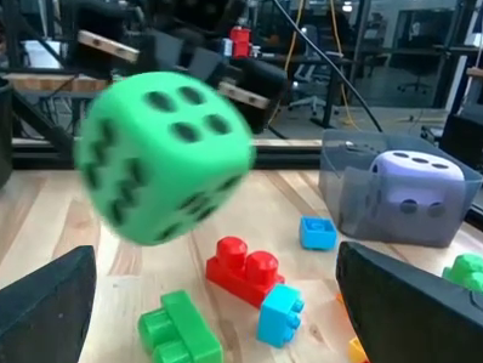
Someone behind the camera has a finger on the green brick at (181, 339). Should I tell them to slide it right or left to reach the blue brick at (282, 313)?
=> right
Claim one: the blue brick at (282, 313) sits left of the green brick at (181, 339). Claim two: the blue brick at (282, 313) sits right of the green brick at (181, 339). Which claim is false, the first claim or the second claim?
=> the first claim
